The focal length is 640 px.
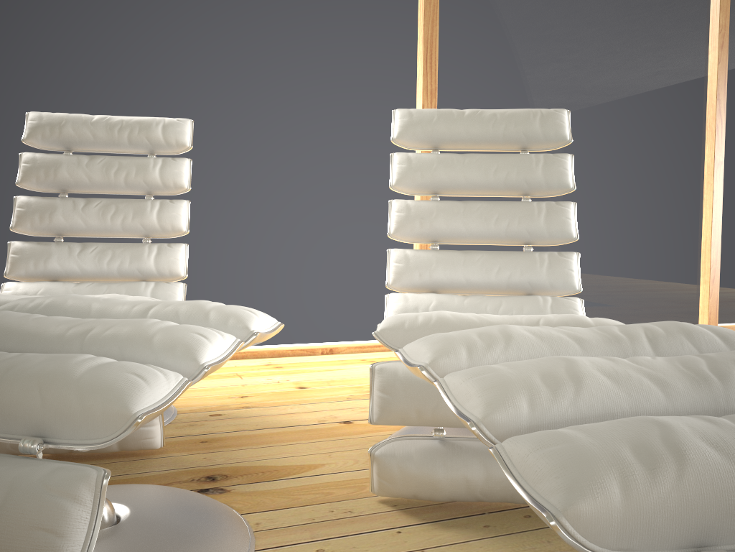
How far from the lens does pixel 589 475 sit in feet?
1.72

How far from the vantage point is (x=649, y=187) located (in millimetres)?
3578

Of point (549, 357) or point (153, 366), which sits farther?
point (153, 366)

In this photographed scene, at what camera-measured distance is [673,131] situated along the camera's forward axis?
3.62 metres

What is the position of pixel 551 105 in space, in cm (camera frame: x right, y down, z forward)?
(96, -79, 333)

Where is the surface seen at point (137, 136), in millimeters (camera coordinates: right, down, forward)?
(-807, -420, 2232)

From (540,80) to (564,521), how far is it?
3102 mm

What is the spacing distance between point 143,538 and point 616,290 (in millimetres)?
3047

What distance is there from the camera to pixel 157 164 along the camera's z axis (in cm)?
220

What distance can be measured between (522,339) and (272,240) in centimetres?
209

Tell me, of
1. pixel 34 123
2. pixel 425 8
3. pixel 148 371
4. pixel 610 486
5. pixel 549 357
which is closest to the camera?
pixel 610 486

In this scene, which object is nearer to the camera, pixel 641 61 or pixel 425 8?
pixel 425 8

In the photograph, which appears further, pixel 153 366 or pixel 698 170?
pixel 698 170

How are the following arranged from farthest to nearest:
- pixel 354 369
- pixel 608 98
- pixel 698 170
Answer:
pixel 698 170
pixel 608 98
pixel 354 369

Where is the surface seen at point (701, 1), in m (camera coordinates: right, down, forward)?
(1.92, -1.46, 3.65)

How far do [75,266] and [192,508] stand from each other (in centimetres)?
116

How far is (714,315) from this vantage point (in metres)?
3.76

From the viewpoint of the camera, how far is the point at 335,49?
9.54 ft

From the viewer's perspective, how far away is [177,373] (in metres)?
0.86

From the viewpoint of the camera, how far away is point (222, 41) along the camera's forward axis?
2.73m

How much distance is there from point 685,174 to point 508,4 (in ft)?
4.76

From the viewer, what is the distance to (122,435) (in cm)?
76

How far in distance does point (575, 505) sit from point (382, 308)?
2.54 m
